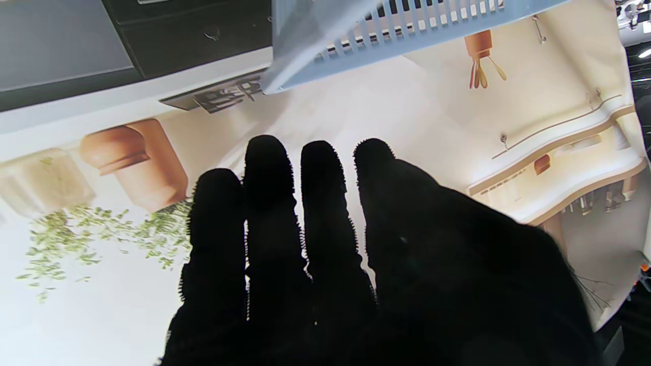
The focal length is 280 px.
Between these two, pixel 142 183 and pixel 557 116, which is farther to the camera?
pixel 557 116

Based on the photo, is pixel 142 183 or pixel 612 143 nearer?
pixel 142 183

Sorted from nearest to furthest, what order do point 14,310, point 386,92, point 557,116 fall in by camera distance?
point 14,310, point 386,92, point 557,116

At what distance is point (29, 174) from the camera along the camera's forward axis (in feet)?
1.188

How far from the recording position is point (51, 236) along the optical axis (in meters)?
0.366

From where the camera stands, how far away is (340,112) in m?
0.557

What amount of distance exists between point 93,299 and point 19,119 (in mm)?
257

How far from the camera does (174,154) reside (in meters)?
0.443

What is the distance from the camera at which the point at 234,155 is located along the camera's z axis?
0.482 m

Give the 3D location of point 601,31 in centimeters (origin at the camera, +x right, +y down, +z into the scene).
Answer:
(80.9, -44.3, 80.5)

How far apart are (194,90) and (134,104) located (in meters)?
0.084

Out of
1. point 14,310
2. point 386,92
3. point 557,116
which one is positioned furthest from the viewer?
point 557,116

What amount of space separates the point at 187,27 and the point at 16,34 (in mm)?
201

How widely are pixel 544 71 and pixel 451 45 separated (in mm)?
313

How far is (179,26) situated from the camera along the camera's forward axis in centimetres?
42.5

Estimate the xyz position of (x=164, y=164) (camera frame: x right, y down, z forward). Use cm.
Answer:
(-26.1, -2.6, 43.8)

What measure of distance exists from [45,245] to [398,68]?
66.6 centimetres

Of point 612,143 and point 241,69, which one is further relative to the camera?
point 612,143

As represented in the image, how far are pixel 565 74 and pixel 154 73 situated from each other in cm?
101.2

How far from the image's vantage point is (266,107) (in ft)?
1.641

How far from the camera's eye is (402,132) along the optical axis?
61.7 cm

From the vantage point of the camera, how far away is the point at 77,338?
0.378 m

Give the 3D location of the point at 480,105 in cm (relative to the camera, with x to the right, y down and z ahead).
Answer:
(38.2, -18.9, 69.9)
